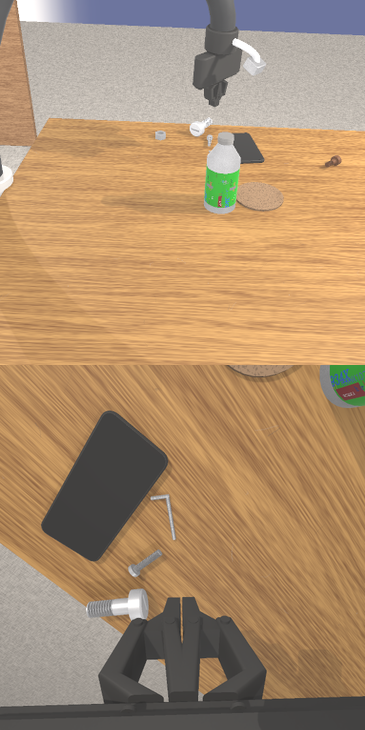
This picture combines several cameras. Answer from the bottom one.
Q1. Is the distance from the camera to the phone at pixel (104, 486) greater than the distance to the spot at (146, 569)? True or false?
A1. false

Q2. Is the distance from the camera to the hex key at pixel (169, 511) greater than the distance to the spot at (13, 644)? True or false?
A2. false

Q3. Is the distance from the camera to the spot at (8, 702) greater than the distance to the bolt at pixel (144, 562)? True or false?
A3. true

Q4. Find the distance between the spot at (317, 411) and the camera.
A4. 7.9 inches

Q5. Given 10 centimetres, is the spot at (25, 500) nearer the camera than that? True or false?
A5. false

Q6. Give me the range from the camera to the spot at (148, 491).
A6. 8.9 inches

